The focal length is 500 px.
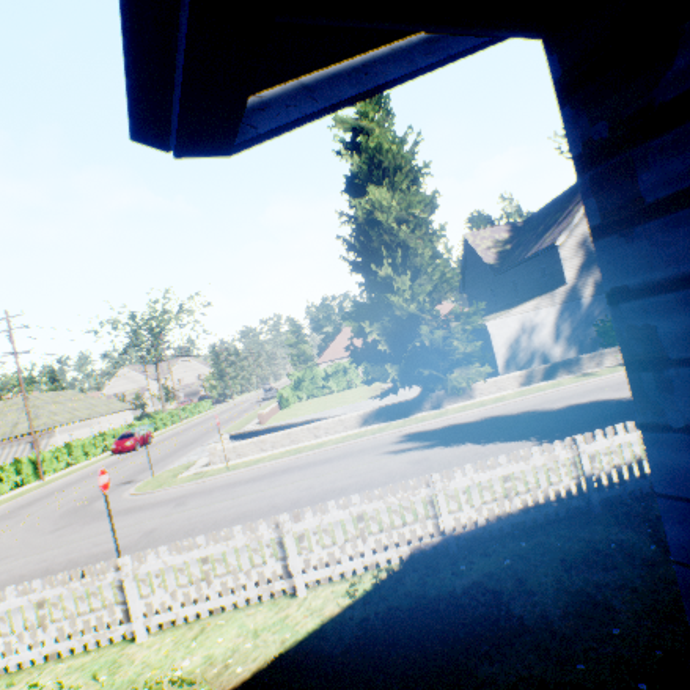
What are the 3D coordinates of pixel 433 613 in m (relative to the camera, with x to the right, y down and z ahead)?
(1.14, 3.43, 6.44)

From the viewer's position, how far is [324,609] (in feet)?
24.5

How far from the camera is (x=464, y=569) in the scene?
749 centimetres

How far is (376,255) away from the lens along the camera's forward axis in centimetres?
2397

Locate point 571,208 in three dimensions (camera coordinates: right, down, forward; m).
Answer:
(13.56, -8.19, 29.00)

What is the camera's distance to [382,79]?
6.39ft

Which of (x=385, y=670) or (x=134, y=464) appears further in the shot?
(x=134, y=464)

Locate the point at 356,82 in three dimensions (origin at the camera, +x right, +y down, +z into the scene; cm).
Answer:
(5, -101, 190)

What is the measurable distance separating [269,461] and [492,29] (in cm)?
2025

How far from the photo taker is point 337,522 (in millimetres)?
8190

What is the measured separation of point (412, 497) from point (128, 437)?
40.2m

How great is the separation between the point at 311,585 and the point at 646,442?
7.54 metres

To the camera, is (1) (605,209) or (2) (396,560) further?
(2) (396,560)

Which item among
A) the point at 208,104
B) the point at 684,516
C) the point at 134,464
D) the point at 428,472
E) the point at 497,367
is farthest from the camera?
the point at 134,464

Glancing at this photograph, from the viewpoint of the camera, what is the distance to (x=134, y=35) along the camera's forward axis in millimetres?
1255

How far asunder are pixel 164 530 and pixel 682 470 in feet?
49.1

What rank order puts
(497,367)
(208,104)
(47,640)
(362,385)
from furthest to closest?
(362,385)
(497,367)
(47,640)
(208,104)

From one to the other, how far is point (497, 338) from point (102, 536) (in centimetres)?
2043

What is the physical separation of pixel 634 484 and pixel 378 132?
66.7 feet

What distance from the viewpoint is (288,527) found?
26.5 feet

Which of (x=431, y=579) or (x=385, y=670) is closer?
(x=385, y=670)

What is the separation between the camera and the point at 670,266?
4.75 ft

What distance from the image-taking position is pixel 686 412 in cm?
150
